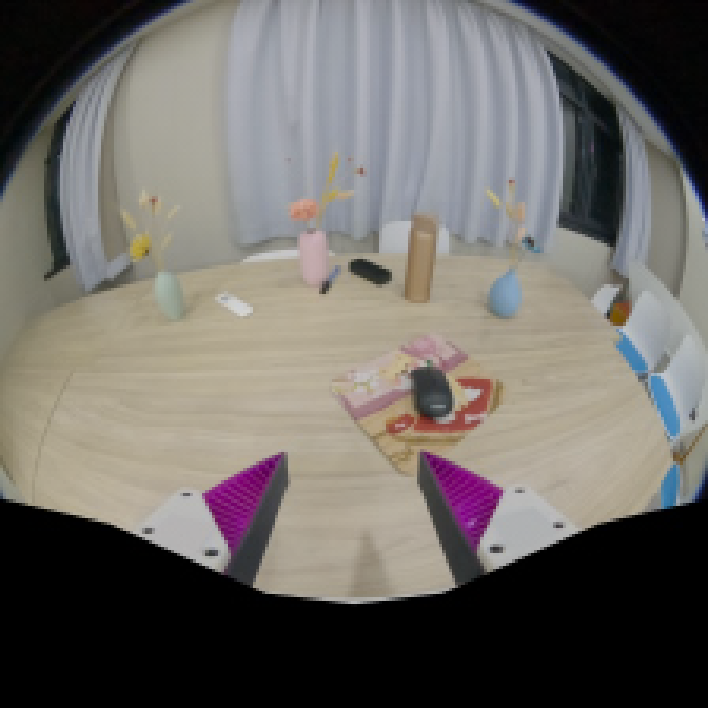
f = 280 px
### Distance from the spot at pixel (526, 478) to the spot at pixel (406, 314)? Measure in cm.
42.6 cm

### Distance from the spot at pixel (538, 305) to the spot at pixel (412, 434)? Measure in cm.
61.4 cm

### Distance from the spot at pixel (263, 194) to the spot at pixel (254, 333)? Measure in cm.
80.6 cm

### Find the distance between the spot at pixel (406, 314) and the camera. Measure in cm.
61.4 cm

### I'd like the distance from the camera to the spot at pixel (412, 434). Measure in cm.
38.3 cm

### How far is the spot at pixel (254, 333) from where the picture was taken? Measure in cm.
55.7 cm

### I want to know how far the spot at pixel (538, 305) is from the camera. Measure in cm.
68.4 cm

### Which has the lower depth value, the spot at pixel (263, 194) or the spot at pixel (526, 478)?
The spot at pixel (526, 478)

